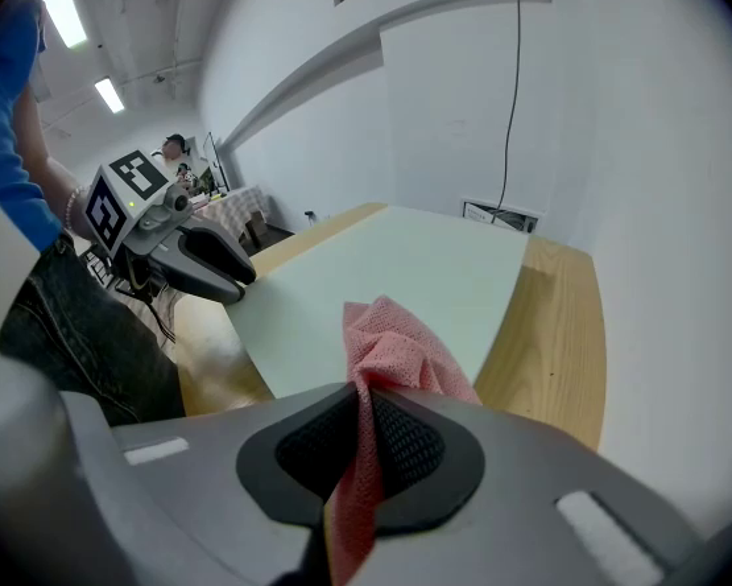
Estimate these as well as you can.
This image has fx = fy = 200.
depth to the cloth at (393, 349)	118 mm.
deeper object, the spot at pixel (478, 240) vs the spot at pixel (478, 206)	The spot at pixel (478, 206).
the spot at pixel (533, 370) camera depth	152 mm.
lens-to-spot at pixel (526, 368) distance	155 mm.
